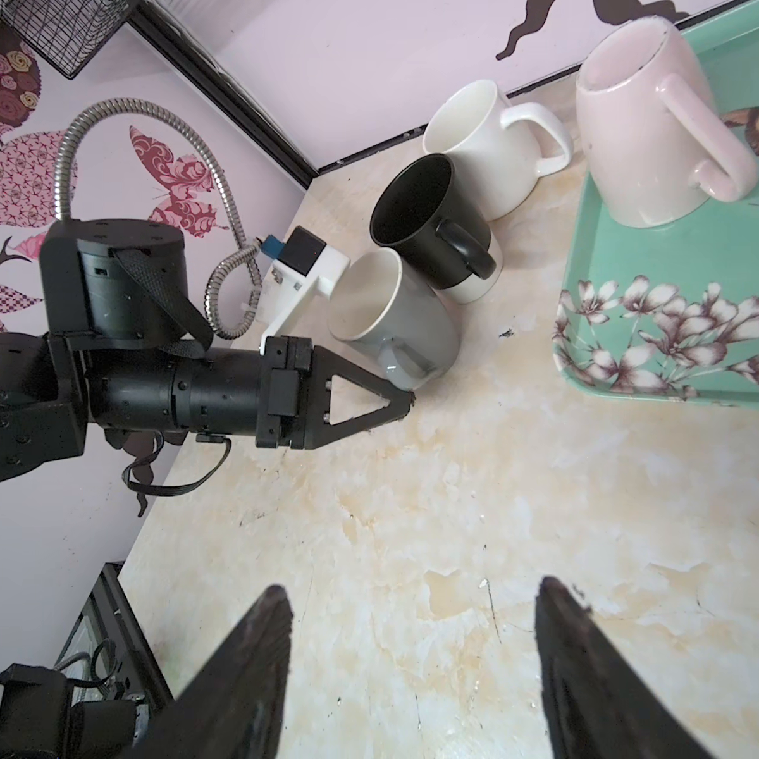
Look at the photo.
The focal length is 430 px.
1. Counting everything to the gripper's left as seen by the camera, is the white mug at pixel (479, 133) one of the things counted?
no
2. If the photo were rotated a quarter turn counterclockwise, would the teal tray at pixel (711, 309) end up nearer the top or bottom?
top
